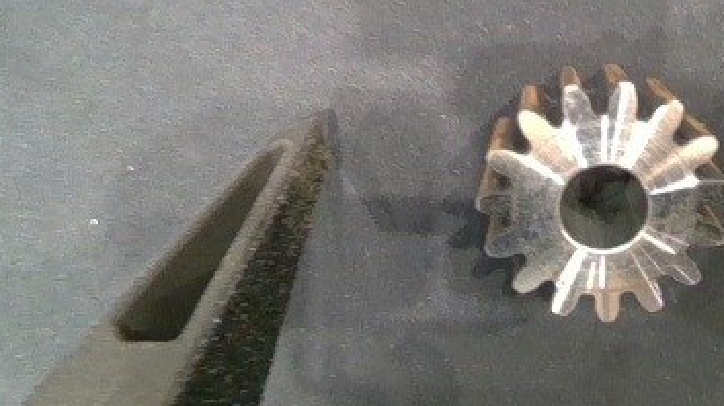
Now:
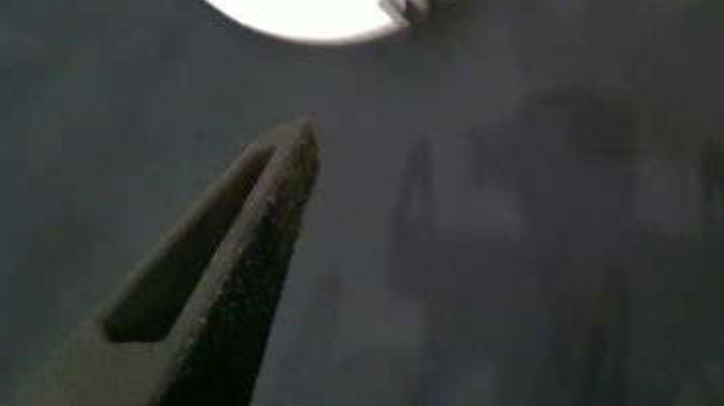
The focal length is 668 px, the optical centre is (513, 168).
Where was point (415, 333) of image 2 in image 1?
[276, 379]
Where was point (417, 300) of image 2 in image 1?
[286, 332]
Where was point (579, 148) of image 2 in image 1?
hidden
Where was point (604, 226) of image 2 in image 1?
hidden
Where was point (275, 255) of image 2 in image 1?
on the gripper
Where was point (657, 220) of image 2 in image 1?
[709, 289]
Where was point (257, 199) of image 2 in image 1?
on the gripper
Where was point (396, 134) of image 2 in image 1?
[287, 51]
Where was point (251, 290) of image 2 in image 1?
on the gripper
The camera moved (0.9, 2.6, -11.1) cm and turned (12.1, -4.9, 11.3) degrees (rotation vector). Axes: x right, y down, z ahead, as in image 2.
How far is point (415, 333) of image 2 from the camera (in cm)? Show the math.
Same point in image 1: (276, 379)
Lens distortion: small
Without the rotation = (276, 379) rotated by (-12.1, 4.9, -11.3) degrees = (381, 581)
Parallax in y = 581 − 333 = 248 px
Pixels from centre = 581 − 168 = 413 px
Depth = (focal length × move down − pixels from centre × move ahead) ÷ parallax = (668 × 2.6 − 413 × (-11.1)) ÷ 248 = (1736.8 − (-4584.3)) ÷ 248 = 6321.1 ÷ 248 = 25.5 cm
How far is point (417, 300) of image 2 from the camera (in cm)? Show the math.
Same point in image 1: (286, 332)
Lens distortion: small
Without the rotation = (286, 332) rotated by (-12.1, 4.9, -11.3) degrees = (384, 525)
Parallax in y = 525 − 300 = 225 px
Pixels from centre = 525 − 168 = 357 px
Depth = (focal length × move down − pixels from centre × move ahead) ÷ parallax = (668 × 2.6 − 357 × (-11.1)) ÷ 225 = (1736.8 − (-3962.7)) ÷ 225 = 5699.5 ÷ 225 = 25.3 cm
